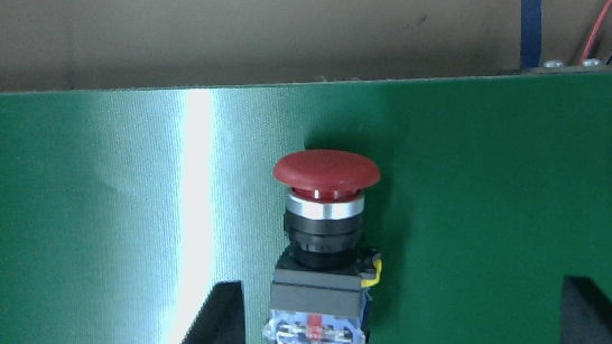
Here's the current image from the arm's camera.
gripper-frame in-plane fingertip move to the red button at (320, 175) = 3 cm left / 3 cm up
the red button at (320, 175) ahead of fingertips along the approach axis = 3 cm
